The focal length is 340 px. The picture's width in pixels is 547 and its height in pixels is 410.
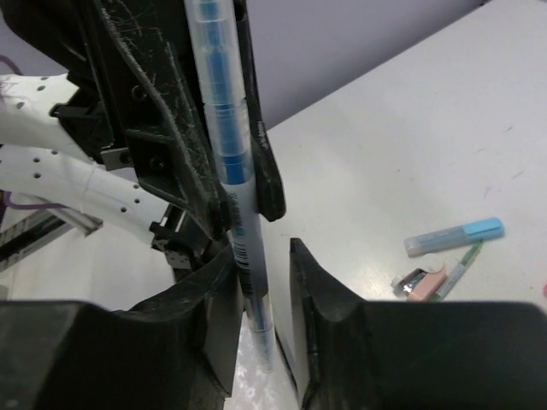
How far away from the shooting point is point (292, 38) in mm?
649

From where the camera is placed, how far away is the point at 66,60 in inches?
8.03

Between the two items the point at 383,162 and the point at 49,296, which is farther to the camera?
the point at 49,296

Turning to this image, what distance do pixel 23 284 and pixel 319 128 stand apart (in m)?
0.70

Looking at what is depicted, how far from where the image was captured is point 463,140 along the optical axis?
511 millimetres

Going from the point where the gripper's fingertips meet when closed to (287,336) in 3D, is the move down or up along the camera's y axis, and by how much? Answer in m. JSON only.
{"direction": "down", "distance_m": 0.156}

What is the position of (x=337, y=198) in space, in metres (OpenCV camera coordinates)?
(0.089, -0.006, 0.536)

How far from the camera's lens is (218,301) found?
8.8 cm

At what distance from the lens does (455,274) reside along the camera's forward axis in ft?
1.30

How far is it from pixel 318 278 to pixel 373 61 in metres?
0.76

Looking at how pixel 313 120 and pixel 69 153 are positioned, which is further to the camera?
pixel 313 120

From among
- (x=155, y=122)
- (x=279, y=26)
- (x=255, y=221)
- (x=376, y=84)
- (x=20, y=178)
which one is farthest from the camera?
(x=376, y=84)

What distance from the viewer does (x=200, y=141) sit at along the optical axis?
0.318 ft

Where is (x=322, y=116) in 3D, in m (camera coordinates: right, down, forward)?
(0.083, -0.171, 0.667)

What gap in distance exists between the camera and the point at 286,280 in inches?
19.12

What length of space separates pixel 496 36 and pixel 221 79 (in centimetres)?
73.7

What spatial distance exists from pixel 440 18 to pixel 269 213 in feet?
2.76

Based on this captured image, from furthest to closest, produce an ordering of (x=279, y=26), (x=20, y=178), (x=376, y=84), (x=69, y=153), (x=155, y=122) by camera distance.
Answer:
(x=376, y=84), (x=279, y=26), (x=20, y=178), (x=69, y=153), (x=155, y=122)

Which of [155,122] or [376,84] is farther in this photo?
[376,84]

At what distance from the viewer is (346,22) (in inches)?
26.25

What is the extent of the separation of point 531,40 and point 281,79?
0.45 meters

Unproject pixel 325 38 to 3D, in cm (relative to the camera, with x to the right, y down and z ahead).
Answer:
(8.9, -33.0, 67.2)

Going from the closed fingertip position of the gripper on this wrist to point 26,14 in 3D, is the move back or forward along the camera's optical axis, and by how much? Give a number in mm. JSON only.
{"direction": "forward", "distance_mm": 34}

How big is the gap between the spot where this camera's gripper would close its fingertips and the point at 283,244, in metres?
0.38

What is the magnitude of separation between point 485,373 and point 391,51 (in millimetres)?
831

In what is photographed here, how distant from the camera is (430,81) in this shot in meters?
0.61

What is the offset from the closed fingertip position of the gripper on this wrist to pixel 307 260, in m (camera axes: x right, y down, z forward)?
(0.015, 0.000, -0.037)
